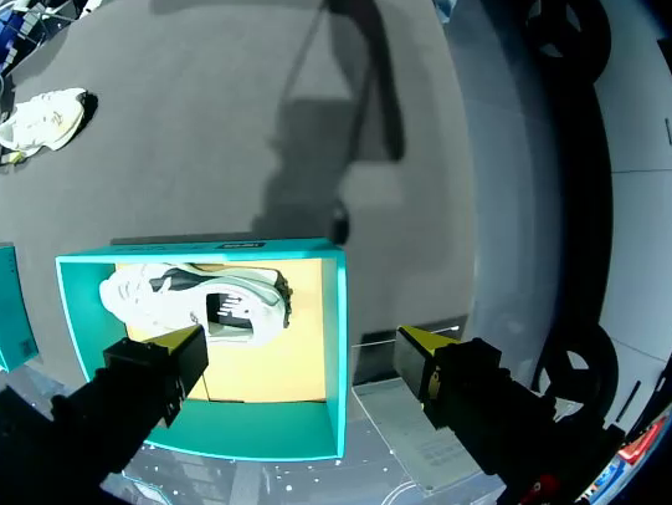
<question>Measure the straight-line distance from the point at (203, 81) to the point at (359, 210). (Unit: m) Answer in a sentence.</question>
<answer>The point at (359, 210) lies at a distance from the point at (203, 81) of about 0.331 m.</answer>
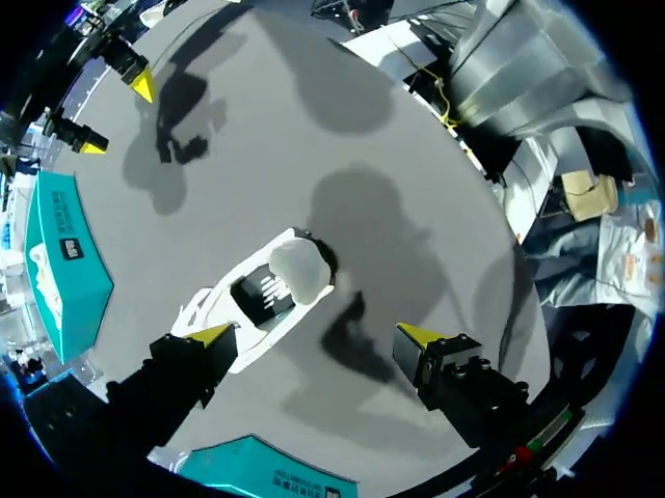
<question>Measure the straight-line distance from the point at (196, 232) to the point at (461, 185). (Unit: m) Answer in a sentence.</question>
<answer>The point at (461, 185) lies at a distance from the point at (196, 232) of about 0.384 m.</answer>
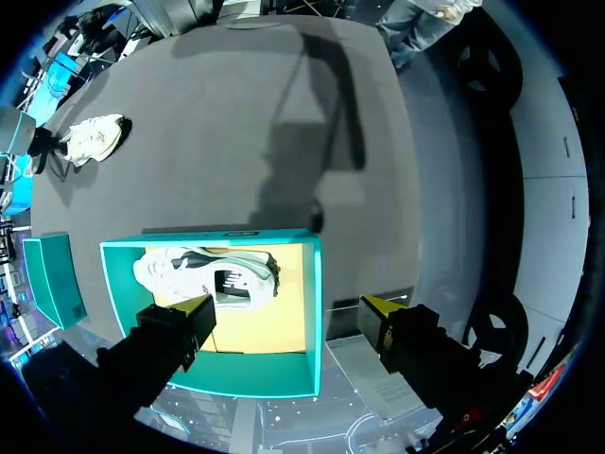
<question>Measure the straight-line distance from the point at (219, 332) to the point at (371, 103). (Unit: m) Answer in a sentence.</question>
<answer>The point at (371, 103) lies at a distance from the point at (219, 332) of about 0.623 m.</answer>
